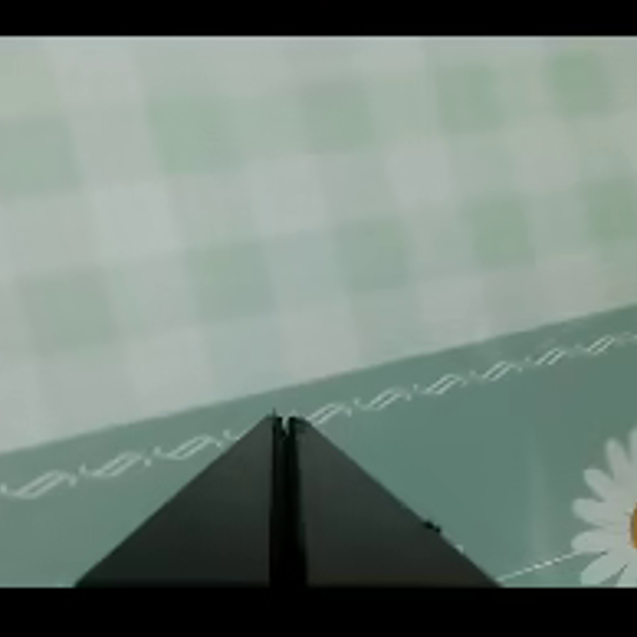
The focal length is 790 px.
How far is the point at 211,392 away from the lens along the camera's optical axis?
0.374 m

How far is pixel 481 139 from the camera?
42.2cm

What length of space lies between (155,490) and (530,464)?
0.657 ft

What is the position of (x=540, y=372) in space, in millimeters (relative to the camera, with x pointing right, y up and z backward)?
(120, -29, -431)

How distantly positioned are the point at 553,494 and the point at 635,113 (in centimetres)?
22.1

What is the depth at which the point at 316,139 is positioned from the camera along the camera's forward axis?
393 mm

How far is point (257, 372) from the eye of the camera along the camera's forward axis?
38.2 cm

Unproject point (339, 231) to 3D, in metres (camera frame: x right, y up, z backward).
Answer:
(0.011, 0.044, -0.397)

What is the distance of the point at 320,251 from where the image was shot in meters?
0.393

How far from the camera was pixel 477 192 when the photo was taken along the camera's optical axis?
421 mm

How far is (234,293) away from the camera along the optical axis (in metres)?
0.379

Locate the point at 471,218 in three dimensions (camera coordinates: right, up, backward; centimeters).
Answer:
(8.1, 5.3, -42.0)

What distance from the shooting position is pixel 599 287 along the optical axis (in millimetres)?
445

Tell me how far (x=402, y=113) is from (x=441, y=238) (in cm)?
6.7

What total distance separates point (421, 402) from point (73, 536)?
18.2 cm

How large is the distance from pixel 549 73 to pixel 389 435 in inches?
8.50

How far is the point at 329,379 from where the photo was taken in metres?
0.393

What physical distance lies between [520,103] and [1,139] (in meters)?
0.265
